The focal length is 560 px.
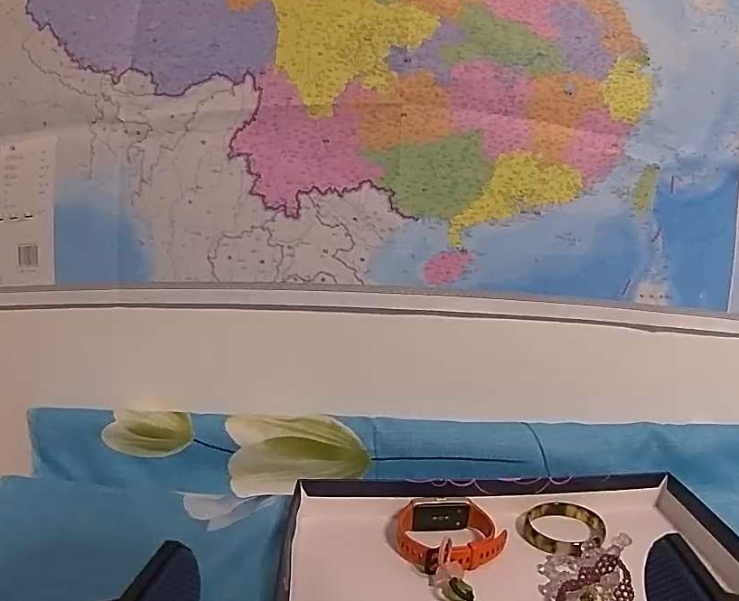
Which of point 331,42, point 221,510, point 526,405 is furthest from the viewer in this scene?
point 526,405

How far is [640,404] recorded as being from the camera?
0.47 metres

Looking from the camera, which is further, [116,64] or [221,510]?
[116,64]

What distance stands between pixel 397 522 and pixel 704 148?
1.383ft

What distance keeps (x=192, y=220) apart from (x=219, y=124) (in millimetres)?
83

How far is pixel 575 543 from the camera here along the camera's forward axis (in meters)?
0.33

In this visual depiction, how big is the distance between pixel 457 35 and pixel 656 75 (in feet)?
0.59

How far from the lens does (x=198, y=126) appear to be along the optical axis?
17.44 inches

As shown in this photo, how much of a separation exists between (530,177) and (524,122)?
47mm

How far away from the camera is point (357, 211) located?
45.0 cm

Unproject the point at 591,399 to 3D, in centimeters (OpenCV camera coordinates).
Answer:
(19.9, 8.6, 46.7)

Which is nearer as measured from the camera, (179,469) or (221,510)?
(221,510)

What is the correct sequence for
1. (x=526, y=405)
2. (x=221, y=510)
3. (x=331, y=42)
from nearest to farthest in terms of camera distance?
1. (x=221, y=510)
2. (x=331, y=42)
3. (x=526, y=405)

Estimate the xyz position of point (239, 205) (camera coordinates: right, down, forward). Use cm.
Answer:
(-10.8, -8.0, 45.1)

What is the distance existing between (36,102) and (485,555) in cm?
54.5

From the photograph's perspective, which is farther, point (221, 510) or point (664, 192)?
point (664, 192)

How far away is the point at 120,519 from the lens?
35.8 cm

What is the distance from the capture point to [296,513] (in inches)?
13.74

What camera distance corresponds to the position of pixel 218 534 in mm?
351

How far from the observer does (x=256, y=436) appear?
45.4 cm

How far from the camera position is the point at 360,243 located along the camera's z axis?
0.45 m

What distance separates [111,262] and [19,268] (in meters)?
0.11

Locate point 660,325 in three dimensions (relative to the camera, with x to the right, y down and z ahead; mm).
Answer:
(264, 16, 457)
